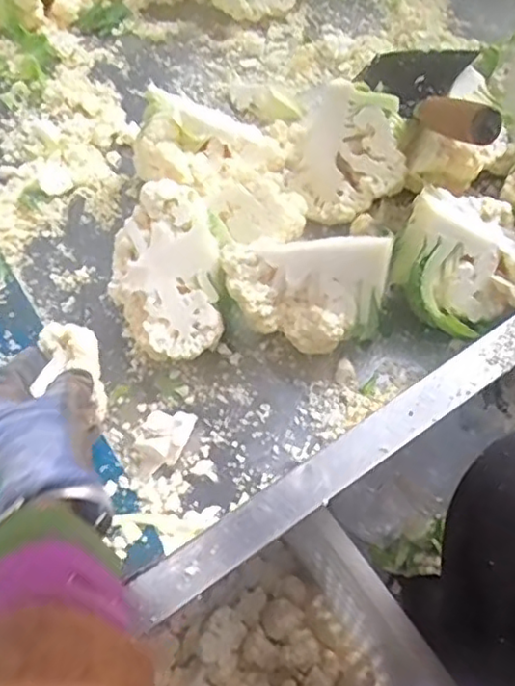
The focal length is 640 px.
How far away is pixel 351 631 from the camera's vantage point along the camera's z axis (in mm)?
694

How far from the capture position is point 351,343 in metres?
0.544

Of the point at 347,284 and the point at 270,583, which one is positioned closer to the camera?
the point at 347,284

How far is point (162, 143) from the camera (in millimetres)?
590

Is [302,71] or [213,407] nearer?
[213,407]

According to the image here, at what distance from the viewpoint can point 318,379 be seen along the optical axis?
539 mm

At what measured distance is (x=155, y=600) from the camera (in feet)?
1.344

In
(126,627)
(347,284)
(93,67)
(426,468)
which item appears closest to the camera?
(126,627)

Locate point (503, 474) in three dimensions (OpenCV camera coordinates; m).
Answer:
(0.163, 0.087, 0.419)

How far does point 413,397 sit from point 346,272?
0.111 m

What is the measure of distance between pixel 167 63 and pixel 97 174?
200 millimetres

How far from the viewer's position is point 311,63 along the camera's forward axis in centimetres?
75.1

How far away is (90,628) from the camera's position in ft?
1.050

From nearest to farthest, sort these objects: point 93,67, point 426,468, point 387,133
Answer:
point 387,133
point 426,468
point 93,67

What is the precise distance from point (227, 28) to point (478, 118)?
1.447 feet

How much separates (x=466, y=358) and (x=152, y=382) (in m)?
0.259

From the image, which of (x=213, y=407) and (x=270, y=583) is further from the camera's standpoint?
(x=270, y=583)

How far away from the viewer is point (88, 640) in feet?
1.031

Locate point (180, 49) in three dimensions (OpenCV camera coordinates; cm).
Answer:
(-9.6, -36.8, 79.7)

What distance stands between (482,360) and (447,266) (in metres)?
0.082

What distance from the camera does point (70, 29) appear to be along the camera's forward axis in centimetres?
84.0

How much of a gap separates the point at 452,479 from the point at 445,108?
1.302 ft

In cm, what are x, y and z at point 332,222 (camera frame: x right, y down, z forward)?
(7.1, -11.4, 59.7)
